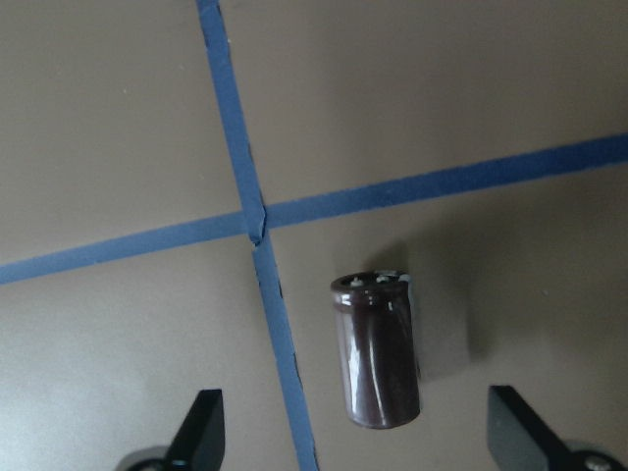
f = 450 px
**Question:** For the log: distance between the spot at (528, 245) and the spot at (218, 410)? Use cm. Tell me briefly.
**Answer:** From the spot at (528, 245) to the spot at (218, 410) it is 12.2 cm.

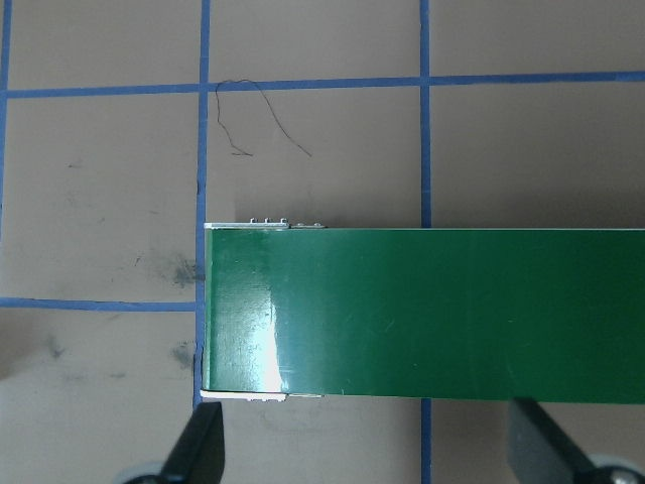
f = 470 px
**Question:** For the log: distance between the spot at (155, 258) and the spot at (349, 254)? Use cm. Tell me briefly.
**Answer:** From the spot at (155, 258) to the spot at (349, 254) it is 22.8 cm.

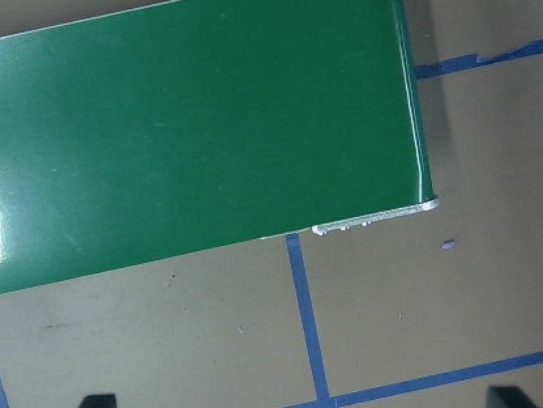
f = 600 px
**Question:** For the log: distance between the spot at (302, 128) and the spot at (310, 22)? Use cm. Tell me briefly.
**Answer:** From the spot at (302, 128) to the spot at (310, 22) it is 6.2 cm.

